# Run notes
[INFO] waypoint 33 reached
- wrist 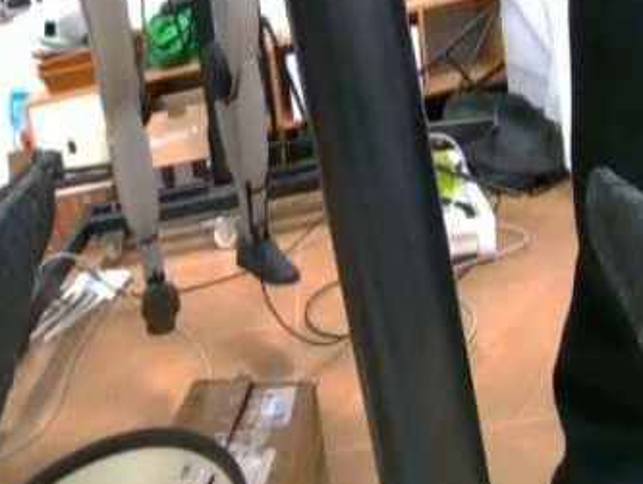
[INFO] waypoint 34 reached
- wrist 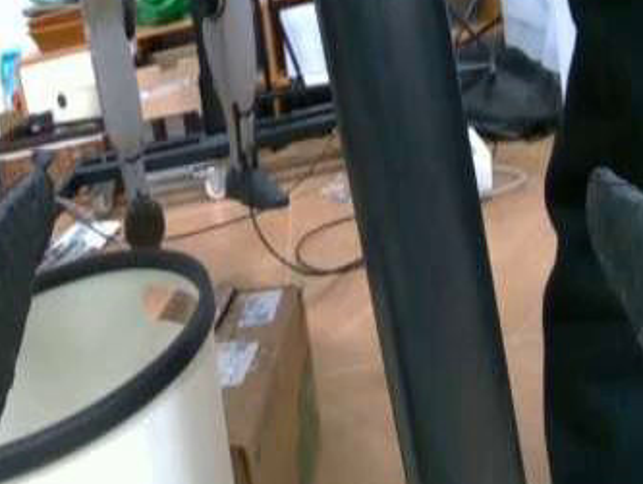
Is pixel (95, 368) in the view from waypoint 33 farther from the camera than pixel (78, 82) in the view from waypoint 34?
No.
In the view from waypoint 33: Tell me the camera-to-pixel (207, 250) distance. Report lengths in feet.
6.6
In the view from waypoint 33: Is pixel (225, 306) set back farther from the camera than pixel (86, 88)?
No.
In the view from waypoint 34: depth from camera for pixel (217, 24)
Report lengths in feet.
3.9
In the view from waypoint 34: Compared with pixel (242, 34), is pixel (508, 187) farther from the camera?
Yes.
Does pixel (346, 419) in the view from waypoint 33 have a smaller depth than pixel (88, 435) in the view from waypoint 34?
No.
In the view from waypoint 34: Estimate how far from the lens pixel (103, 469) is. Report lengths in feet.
1.1
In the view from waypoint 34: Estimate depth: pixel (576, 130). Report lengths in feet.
1.5
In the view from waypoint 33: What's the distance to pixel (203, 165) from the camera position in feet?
6.9
